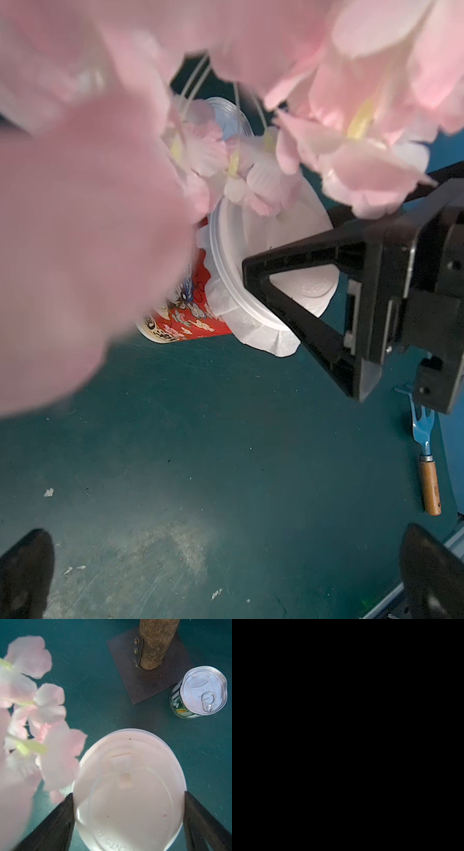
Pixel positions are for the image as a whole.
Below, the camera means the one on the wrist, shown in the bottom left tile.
**Question:** How far sideways, vertically and forward or back is the white lid at (128, 789) from the tool tip? Report lengths in centimeters.
**Answer:** right 0.2, then up 1.7, then back 0.1

